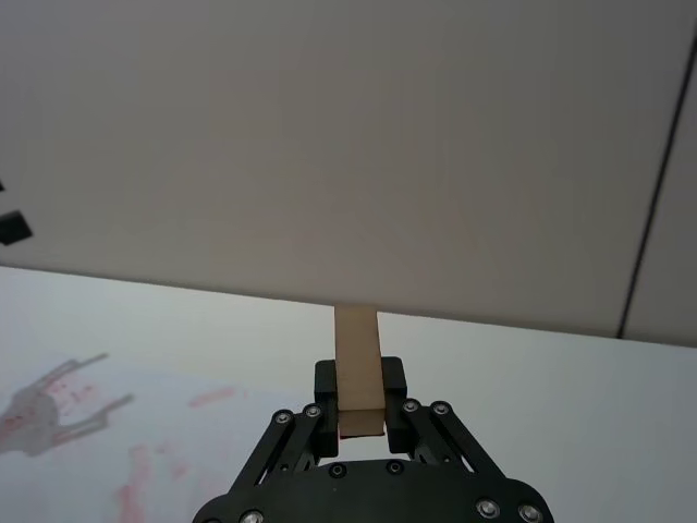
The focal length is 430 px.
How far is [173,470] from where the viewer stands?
32.5cm

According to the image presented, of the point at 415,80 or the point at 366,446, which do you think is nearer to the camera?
the point at 366,446

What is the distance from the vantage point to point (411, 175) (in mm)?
422

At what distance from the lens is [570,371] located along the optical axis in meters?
0.378

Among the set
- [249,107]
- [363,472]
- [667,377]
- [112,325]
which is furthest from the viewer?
[112,325]

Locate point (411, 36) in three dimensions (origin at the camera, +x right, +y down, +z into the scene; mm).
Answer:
(52, -194, 367)

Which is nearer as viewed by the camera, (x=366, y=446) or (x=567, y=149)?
(x=366, y=446)

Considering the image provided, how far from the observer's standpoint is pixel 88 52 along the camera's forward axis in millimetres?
468

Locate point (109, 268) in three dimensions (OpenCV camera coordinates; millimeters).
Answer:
(-348, 10, 613)

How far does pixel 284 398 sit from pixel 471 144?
0.933ft

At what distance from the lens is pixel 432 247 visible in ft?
1.470

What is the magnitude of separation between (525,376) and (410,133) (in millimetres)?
245

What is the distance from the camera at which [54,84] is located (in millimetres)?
496

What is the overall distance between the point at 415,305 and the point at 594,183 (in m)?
0.214

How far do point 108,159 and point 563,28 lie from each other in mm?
511

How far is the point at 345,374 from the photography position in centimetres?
16.1

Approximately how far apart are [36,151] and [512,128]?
1.925ft

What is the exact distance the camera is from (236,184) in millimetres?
487

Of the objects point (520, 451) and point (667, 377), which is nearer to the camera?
point (520, 451)

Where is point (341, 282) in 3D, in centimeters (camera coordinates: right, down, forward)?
(-1.1, 2.5, 50.1)

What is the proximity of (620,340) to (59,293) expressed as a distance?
688 mm

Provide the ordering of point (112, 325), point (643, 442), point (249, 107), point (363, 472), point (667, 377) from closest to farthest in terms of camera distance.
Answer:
point (363, 472) < point (643, 442) < point (667, 377) < point (249, 107) < point (112, 325)

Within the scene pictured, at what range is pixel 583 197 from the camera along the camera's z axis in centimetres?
38.3
